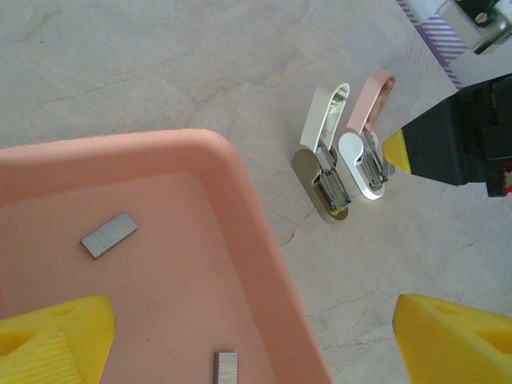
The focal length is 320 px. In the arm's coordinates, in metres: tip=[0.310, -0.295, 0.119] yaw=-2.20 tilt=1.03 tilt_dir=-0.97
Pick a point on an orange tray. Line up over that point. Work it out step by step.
Orange tray: pixel (198, 284)
Spot straight below the gripper: (166, 333)
Error right in the picture ≈ 0.016 m
Error up in the picture ≈ 0.028 m
Picture right, in the arm's axes = (cos(yaw), sin(yaw)) = (cos(-2.20), sin(-2.20)) = (-0.589, -0.808)
Picture up, in the arm's axes = (-sin(yaw), cos(yaw)) = (0.808, -0.589)
Move = error right * picture right + error up * picture up = 0.016 * (-0.589, -0.808) + 0.028 * (0.808, -0.589) = (0.013, -0.029) m
Target = tip + move = (0.310, -0.295) + (0.013, -0.029) = (0.323, -0.324) m
Length of the move = sqrt(0.013^2 + (-0.029)^2) = 0.032 m
Already lined up (within 0.02 m)? 0.032 >= 0.02, so no
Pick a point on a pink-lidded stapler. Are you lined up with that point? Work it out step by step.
Pink-lidded stapler: pixel (358, 143)
Spot straight below the gripper: (166, 333)
Error right in the picture ≈ 0.146 m
Error up in the picture ≈ 0.157 m
Picture right, in the arm's axes = (cos(yaw), sin(yaw)) = (cos(-2.20), sin(-2.20)) = (-0.589, -0.808)
Picture up, in the arm's axes = (-sin(yaw), cos(yaw)) = (0.808, -0.589)
Move = error right * picture right + error up * picture up = 0.146 * (-0.589, -0.808) + 0.157 * (0.808, -0.589) = (0.041, -0.210) m
Target = tip + move = (0.310, -0.295) + (0.041, -0.210) = (0.351, -0.505) m
Length of the move = sqrt(0.041^2 + (-0.210)^2) = 0.214 m
Lined up (within 0.02 m)? 0.214 >= 0.02, so no
